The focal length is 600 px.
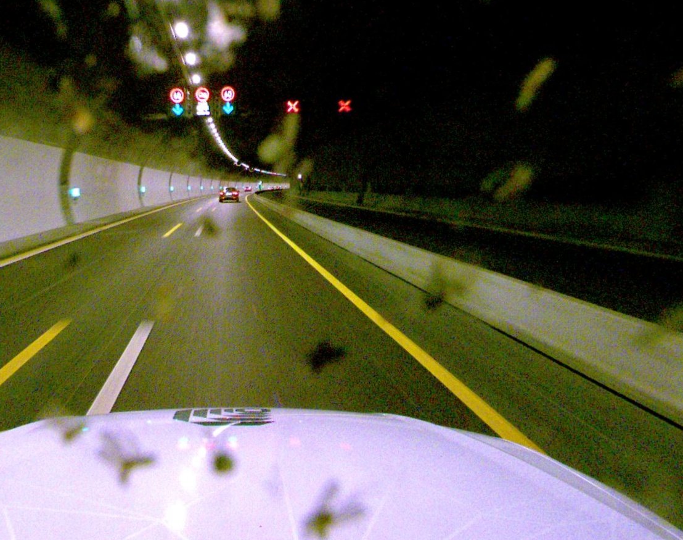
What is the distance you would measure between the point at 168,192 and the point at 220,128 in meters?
9.02

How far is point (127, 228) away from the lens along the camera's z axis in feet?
69.3

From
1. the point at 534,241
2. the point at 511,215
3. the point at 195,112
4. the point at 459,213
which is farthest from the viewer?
the point at 195,112

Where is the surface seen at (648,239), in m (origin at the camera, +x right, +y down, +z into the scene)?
(6.84, -0.84, 15.73)

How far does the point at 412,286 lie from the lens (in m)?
9.22

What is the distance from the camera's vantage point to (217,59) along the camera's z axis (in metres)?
28.5

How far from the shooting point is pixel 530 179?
71.8ft

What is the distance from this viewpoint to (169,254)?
12.8 metres

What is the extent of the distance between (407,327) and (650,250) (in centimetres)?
924

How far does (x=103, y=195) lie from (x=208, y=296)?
2403 centimetres

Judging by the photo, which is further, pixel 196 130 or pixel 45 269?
pixel 196 130

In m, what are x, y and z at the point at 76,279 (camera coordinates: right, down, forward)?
(-4.39, 0.21, 9.32)

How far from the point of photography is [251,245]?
14.7 metres

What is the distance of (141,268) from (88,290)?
2.35m

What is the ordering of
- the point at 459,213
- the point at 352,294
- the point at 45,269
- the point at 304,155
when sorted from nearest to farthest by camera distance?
the point at 352,294
the point at 45,269
the point at 459,213
the point at 304,155

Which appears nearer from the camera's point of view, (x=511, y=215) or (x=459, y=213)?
(x=511, y=215)

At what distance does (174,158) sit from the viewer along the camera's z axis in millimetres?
57114

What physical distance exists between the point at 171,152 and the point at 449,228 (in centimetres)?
3759

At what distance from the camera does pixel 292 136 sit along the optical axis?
6462 cm

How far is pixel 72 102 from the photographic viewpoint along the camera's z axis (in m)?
19.1

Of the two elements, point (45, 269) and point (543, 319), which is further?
point (45, 269)

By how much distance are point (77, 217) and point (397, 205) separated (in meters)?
19.4

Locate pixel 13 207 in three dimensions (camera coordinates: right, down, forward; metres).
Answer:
(-9.92, -1.76, 16.42)
